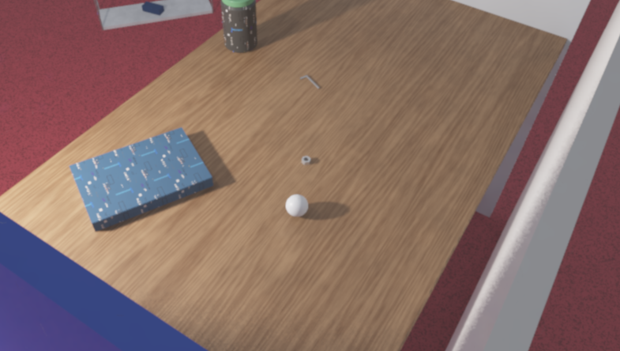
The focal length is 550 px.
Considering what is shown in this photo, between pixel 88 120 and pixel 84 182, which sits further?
pixel 88 120

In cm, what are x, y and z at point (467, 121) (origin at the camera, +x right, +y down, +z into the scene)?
(34.0, -11.7, 119.2)

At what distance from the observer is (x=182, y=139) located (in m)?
1.089

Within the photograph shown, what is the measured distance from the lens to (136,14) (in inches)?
106.47

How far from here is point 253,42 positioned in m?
1.311

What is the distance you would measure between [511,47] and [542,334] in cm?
87.7

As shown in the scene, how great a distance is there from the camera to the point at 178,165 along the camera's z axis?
1.042 meters

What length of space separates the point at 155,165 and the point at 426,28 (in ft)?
2.593

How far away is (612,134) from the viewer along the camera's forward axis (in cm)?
228.3

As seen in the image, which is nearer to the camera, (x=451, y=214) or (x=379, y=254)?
(x=379, y=254)

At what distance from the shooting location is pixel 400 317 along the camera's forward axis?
880 mm

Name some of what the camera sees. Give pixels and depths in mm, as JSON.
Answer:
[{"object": "ball", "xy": [297, 205], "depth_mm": 975}, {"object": "book", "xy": [140, 178], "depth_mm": 1018}, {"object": "jar", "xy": [239, 18], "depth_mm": 1245}]

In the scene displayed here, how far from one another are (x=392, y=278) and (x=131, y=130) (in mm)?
609

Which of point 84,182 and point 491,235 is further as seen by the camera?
point 491,235

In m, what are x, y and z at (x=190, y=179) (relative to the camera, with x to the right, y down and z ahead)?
(-0.221, 0.008, 1.020)

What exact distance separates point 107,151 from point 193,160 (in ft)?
0.605

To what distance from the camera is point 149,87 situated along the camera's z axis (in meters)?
1.226

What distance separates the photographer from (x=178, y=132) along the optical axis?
43.36 inches
